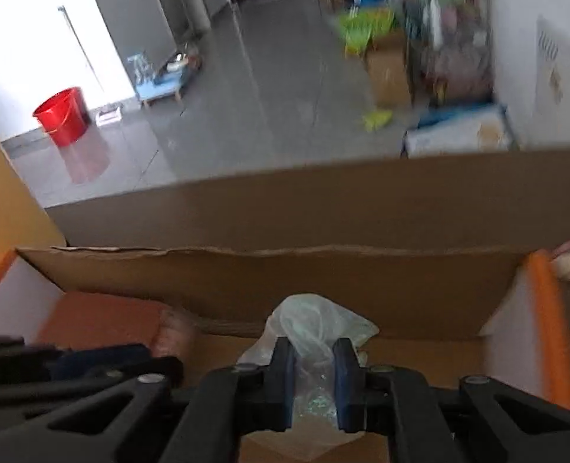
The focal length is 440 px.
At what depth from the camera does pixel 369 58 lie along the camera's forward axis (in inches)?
68.17

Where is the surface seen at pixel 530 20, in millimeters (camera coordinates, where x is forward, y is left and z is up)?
(1022, -699, 623)

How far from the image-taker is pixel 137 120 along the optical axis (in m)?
2.59

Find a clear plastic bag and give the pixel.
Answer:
[312, 327]

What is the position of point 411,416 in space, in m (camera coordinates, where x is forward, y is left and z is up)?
(0.077, -0.024, -0.036)

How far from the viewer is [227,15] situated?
3940 millimetres

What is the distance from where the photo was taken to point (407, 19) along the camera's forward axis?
200.8 centimetres

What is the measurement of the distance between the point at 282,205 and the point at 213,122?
2.03m

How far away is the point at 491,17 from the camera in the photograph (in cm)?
141.9

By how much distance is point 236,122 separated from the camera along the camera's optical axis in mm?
2181

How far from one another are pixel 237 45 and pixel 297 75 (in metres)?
0.99

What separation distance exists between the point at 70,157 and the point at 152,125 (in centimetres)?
60.0

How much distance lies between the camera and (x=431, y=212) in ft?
0.97

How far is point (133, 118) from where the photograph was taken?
8.625 ft

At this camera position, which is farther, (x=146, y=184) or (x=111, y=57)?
(x=111, y=57)

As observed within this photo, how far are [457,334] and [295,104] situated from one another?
2.06m

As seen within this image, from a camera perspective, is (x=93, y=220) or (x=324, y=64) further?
(x=324, y=64)

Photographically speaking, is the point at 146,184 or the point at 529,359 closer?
the point at 529,359
